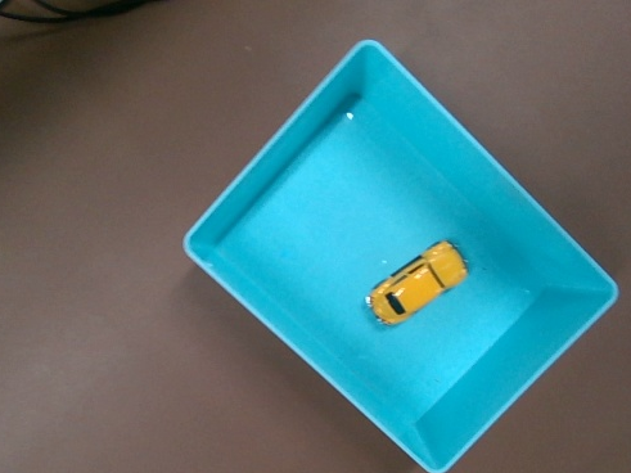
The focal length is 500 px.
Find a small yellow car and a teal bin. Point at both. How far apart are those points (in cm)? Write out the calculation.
Small yellow car: pixel (437, 270), depth ≈ 51.2 cm
Teal bin: pixel (372, 176), depth ≈ 53.2 cm
Gap in the image plane ≈ 12.1 cm
Depth gap = 53.2 − 51.2 = 2.0 cm
Straight-line distance = √(gap in the image plane² + depth gap²) = √(12.1² + 2.0²) = 12.3 cm
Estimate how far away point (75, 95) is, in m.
0.517
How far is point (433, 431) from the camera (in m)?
0.524
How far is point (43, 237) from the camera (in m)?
0.534
